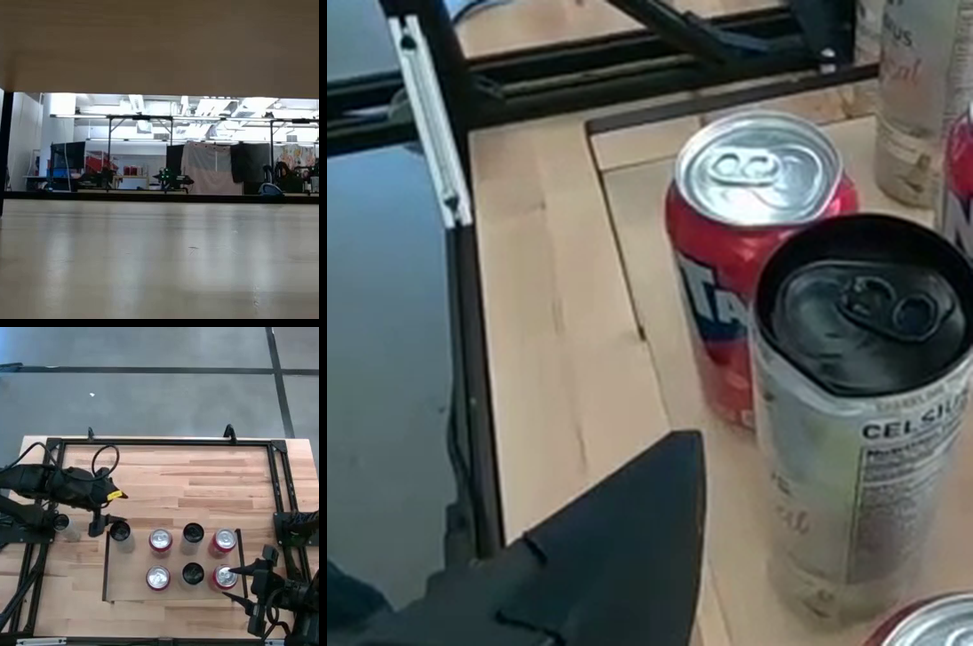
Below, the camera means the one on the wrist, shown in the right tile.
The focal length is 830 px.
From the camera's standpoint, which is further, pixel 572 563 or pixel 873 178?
pixel 873 178

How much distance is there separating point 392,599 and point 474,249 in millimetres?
958

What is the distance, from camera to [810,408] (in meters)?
0.179

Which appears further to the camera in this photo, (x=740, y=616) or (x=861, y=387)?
(x=740, y=616)

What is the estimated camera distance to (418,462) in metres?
1.575

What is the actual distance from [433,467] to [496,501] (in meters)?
1.090

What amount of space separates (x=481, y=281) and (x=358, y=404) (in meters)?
1.139

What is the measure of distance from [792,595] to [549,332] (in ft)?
1.103

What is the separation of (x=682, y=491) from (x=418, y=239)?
6.264ft

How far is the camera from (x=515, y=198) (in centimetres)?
67.7

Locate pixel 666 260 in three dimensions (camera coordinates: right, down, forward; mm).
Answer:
(15, -45, 614)

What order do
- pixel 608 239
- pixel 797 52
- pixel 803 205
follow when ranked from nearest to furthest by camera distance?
1. pixel 803 205
2. pixel 608 239
3. pixel 797 52

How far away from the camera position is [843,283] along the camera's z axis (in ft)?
0.630

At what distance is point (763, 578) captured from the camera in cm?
31.2

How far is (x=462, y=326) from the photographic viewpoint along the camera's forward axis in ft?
1.992

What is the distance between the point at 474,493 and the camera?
52.3cm

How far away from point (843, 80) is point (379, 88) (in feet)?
1.278

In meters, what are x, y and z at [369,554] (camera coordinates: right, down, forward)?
(-0.445, 0.379, 1.479)

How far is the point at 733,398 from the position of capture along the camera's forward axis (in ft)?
1.097

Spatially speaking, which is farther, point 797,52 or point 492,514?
point 797,52

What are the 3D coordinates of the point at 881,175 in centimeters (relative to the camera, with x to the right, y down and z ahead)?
(11.7, -7.5, 40.7)

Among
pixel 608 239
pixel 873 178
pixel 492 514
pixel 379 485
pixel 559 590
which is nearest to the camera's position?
pixel 559 590

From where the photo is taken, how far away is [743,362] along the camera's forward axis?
30.9cm
